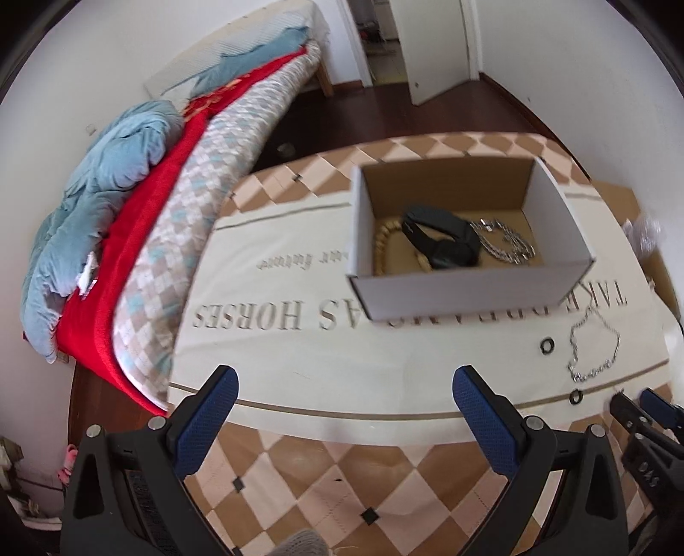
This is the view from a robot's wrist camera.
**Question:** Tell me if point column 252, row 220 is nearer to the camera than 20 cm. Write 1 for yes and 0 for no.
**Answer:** 0

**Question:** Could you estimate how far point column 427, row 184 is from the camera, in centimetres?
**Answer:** 22.9

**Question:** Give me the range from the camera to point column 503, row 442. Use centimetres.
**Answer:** 6.2

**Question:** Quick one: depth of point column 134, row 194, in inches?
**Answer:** 19.3

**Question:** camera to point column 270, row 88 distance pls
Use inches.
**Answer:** 28.5

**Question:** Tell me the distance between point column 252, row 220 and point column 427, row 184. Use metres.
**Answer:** 0.232

